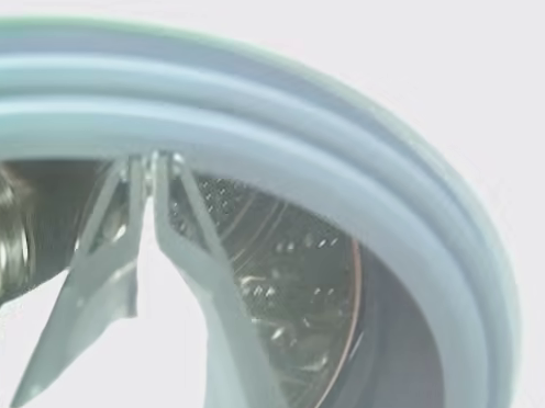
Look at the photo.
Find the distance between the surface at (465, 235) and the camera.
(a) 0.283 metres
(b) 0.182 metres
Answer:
b
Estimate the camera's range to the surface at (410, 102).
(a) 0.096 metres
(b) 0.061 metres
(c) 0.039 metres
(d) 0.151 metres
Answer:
d
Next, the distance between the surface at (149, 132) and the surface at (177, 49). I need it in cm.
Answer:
2.2 centimetres
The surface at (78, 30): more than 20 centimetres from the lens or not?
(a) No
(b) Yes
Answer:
a
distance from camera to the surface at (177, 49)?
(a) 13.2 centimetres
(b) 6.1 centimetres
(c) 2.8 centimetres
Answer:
a
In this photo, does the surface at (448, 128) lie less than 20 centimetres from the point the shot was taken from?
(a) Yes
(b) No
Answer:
a
